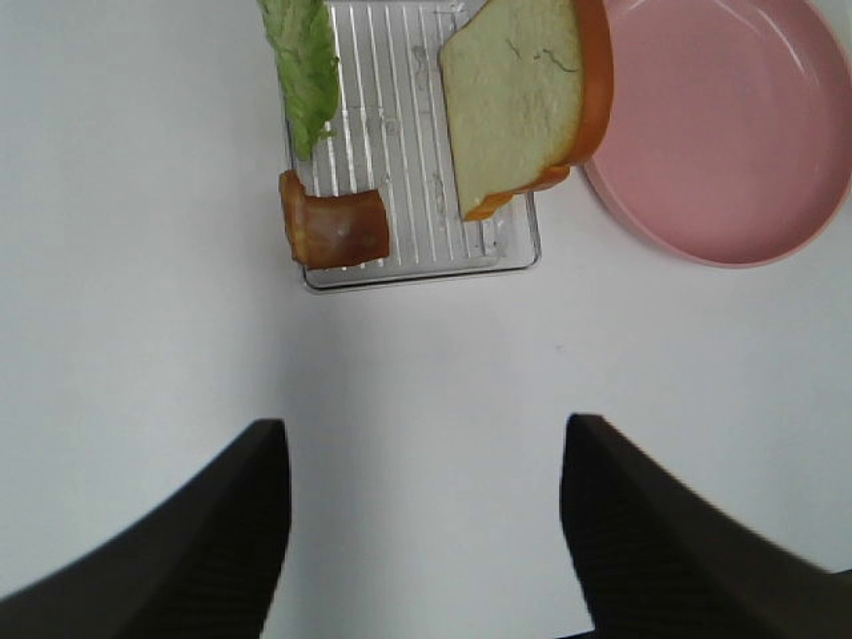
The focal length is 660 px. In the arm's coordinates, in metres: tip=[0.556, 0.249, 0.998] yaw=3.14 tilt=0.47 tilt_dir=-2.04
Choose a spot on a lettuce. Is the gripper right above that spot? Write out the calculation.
Lettuce: pixel (300, 33)
Spot straight below the gripper: (310, 365)
Offset right in the image ≈ -0.011 m
Offset up in the image ≈ 0.182 m
Image right, in the arm's axes = (cos(yaw), sin(yaw)) = (cos(3.14), sin(3.14)) = (-1.000, 0.002)
Image up, in the arm's axes = (-sin(yaw), cos(yaw)) = (-0.002, -1.000)
Move = offset right × image right + offset up × image up = -0.011 × (-1.000, 0.002) + 0.182 × (-0.002, -1.000) = (0.011, -0.182) m
Target = tip + move = (0.556, 0.249) + (0.011, -0.182) = (0.567, 0.067) m
Distance to move = √(0.011² + (-0.182)²) = 0.182 m
Lined up (within 0.02 m)? 0.182 ≥ 0.02, so no
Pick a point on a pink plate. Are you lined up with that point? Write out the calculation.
Pink plate: pixel (723, 160)
Spot straight below the gripper: (310, 365)
Offset right in the image ≈ 0.276 m
Offset up in the image ≈ 0.139 m
Image right, in the arm's axes = (cos(yaw), sin(yaw)) = (cos(3.14), sin(3.14)) = (-1.000, 0.002)
Image up, in the arm's axes = (-sin(yaw), cos(yaw)) = (-0.002, -1.000)
Move = offset right × image right + offset up × image up = 0.276 × (-1.000, 0.002) + 0.139 × (-0.002, -1.000) = (-0.276, -0.138) m
Target = tip + move = (0.556, 0.249) + (-0.276, -0.138) = (0.280, 0.111) m
Distance to move = √((-0.276)² + (-0.138)²) = 0.309 m
Lined up (within 0.02 m)? 0.309 ≥ 0.02, so no
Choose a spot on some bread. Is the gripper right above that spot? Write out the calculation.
Bread: pixel (527, 67)
Spot straight below the gripper: (310, 365)
Offset right in the image ≈ 0.094 m
Offset up in the image ≈ 0.151 m
Image right, in the arm's axes = (cos(yaw), sin(yaw)) = (cos(3.14), sin(3.14)) = (-1.000, 0.002)
Image up, in the arm's axes = (-sin(yaw), cos(yaw)) = (-0.002, -1.000)
Move = offset right × image right + offset up × image up = 0.094 × (-1.000, 0.002) + 0.151 × (-0.002, -1.000) = (-0.094, -0.151) m
Target = tip + move = (0.556, 0.249) + (-0.094, -0.151) = (0.462, 0.098) m
Distance to move = √((-0.094)² + (-0.151)²) = 0.178 m
Lined up (within 0.02 m)? 0.178 ≥ 0.02, so no
